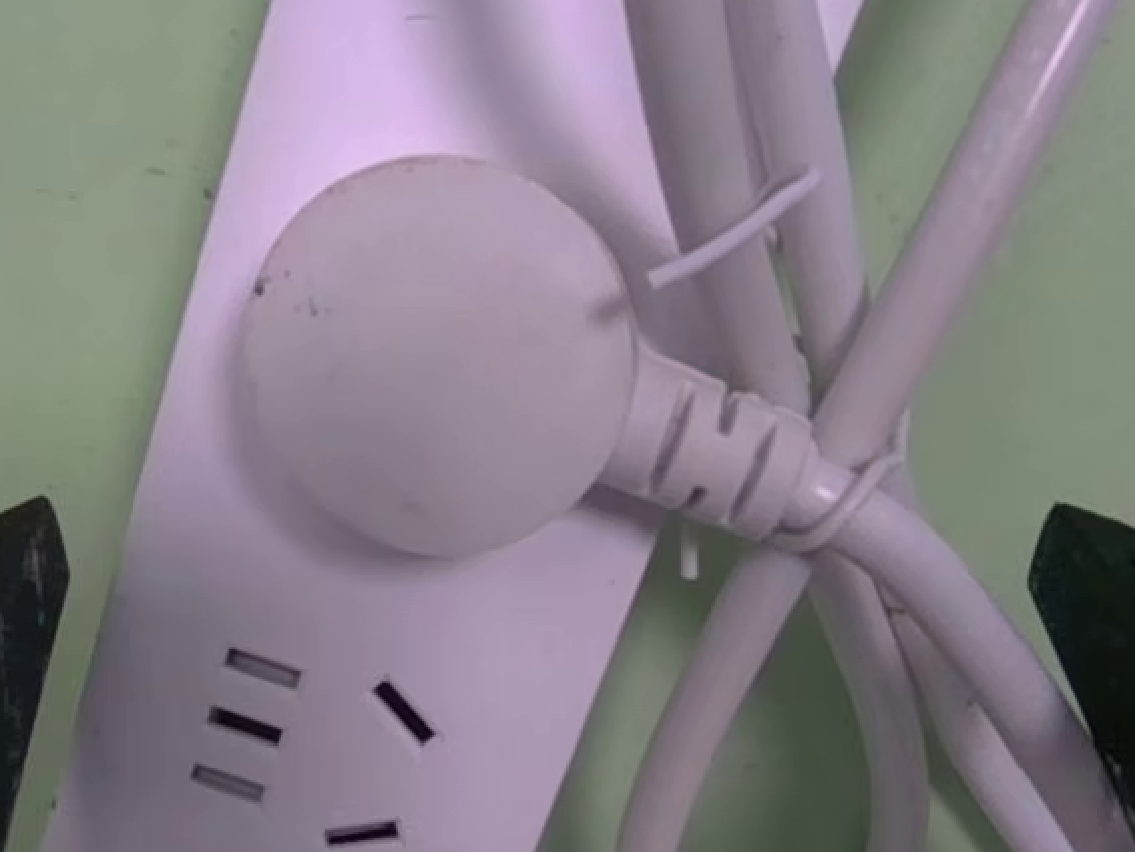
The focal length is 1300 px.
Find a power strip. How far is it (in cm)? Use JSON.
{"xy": [342, 688], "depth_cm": 12.9}
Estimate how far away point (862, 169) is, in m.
0.140
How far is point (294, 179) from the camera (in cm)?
11.9
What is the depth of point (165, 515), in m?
0.128
